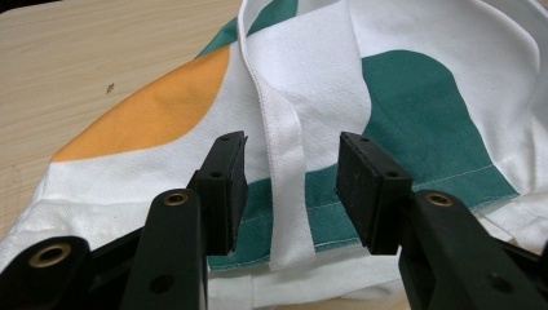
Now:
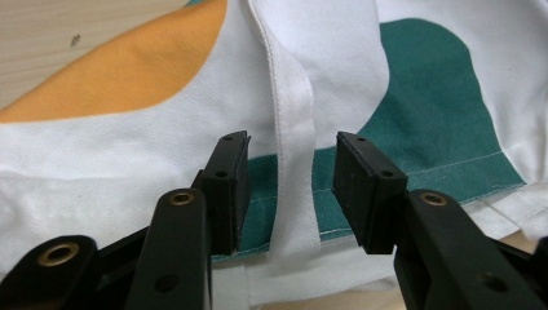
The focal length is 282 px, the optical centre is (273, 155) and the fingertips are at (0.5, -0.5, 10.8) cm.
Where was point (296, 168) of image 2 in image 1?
[289, 188]
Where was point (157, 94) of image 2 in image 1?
[174, 132]
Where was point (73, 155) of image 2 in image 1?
[109, 185]
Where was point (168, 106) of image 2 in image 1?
[184, 141]
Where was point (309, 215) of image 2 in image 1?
[304, 228]
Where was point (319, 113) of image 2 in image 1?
[311, 139]
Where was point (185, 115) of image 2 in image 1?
[198, 148]
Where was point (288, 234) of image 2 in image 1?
[286, 245]
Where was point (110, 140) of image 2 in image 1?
[138, 171]
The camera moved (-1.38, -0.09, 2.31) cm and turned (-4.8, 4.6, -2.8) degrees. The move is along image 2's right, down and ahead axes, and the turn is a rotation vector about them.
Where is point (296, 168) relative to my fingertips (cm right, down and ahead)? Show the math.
In image 1: (289, 188)
Lens distortion: small
Without the rotation = (289, 188) rotated by (4.8, -4.6, 2.8) degrees = (265, 164)
Parallax in x = 265 - 296 = -31 px
Pixels from centre = 265 - 273 = -8 px
Depth = (focal length · move right - pixels from centre · move ahead) / parallax = (282 · (-1.38) - (-8) · 2.31) / (-31) = (-389.16 - (-18.48)) / (-31) = -370.68 / (-31) = 12.0 cm
Right of the camera = (x - centre x) · depth / focal length = (296 - 273) · 12.0 / 282 = 1.0 cm
Down from the camera = (y - centre y) · depth / focal length = (168 - 155) · 12.0 / 282 = 0.6 cm
Offset = (right, down, depth) - fingertips = (1.0, 0.6, 12.0) - (0.5, -0.5, 10.8) = (0.5, 1.1, 1.2) cm
Is that point where the fingertips would close? maybe
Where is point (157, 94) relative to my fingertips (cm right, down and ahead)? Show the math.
In image 1: (174, 132)
Lens distortion: small
Without the rotation = (174, 132) rotated by (4.8, -4.6, 2.8) degrees = (148, 101)
Parallax in x = 148 - 157 = -9 px, too small to triangulate
Depth ≈ 16.4 cm
Right of the camera ≈ -6.9 cm
Down from the camera ≈ -3.5 cm
Offset = (right, down, depth) - fingertips = (-6.9, -3.5, 16.4) - (0.5, -0.5, 10.8) = (-7.4, -3.0, 5.6) cm
Is that point where the fingertips would close? no
